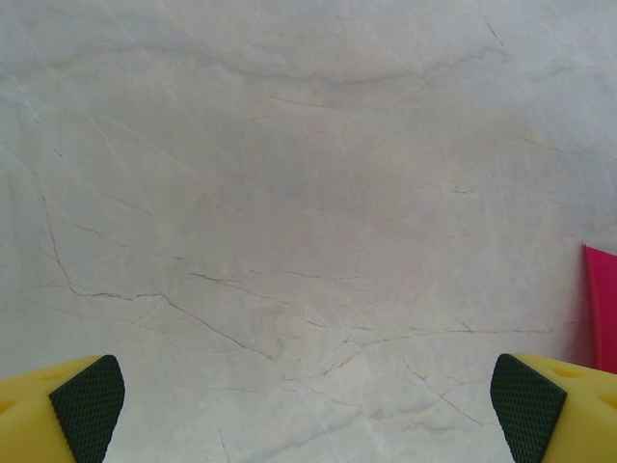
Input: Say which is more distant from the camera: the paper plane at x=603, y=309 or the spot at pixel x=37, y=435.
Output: the paper plane at x=603, y=309
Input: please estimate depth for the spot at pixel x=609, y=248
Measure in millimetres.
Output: 253 millimetres
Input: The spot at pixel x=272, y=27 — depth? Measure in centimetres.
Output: 20.1 centimetres
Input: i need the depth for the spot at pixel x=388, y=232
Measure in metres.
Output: 0.206 metres
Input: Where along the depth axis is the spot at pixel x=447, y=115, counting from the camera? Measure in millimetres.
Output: 228 millimetres
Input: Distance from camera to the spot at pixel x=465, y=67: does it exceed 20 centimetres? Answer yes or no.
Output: yes
